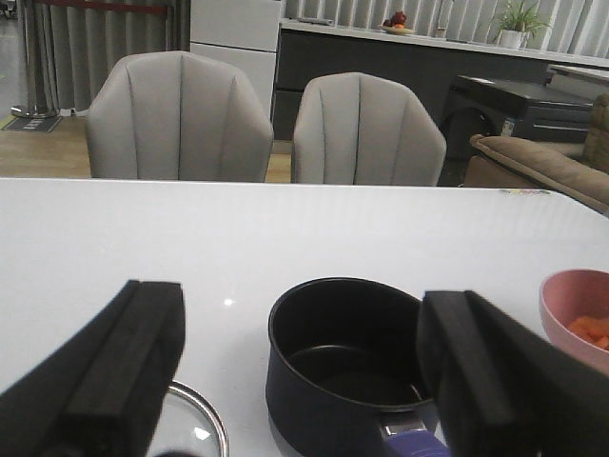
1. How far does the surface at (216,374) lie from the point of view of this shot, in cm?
45.7 cm
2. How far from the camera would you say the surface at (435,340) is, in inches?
3.9 in
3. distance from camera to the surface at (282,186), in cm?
92.9 cm
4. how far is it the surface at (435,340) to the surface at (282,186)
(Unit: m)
0.837 m
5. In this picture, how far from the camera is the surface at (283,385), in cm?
37.9 cm
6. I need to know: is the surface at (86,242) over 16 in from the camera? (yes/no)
yes
